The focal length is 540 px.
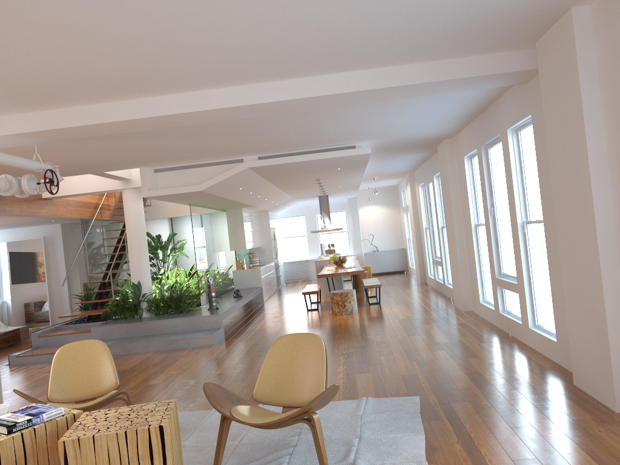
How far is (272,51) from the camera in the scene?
3920mm

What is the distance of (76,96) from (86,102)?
7.2 inches

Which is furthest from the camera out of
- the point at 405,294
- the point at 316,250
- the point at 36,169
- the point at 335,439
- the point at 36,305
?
the point at 316,250

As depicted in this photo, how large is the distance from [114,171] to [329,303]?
507 cm

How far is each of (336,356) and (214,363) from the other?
153 centimetres

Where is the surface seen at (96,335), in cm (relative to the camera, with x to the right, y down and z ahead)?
(-338, 164, 850)

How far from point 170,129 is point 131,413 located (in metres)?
3.36

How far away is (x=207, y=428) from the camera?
422cm

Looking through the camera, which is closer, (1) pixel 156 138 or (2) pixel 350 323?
(1) pixel 156 138

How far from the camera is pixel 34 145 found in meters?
5.72

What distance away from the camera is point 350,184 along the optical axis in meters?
12.6

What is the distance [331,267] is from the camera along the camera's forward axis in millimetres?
11724

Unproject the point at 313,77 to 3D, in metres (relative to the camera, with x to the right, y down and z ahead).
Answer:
(0.03, -1.34, 4.64)

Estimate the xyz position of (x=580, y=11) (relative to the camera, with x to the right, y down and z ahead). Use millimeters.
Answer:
(1860, -1515, 3686)

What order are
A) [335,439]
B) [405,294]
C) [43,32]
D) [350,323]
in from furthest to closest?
[405,294], [350,323], [335,439], [43,32]

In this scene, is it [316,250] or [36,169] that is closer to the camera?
[36,169]

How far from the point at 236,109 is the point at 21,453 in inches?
122

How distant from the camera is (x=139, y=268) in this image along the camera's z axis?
9.12m

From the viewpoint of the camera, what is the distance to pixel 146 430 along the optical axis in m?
2.83

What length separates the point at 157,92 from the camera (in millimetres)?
4618

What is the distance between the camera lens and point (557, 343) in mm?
4962

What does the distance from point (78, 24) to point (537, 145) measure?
3.89 metres

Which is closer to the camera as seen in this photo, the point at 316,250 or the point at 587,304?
the point at 587,304
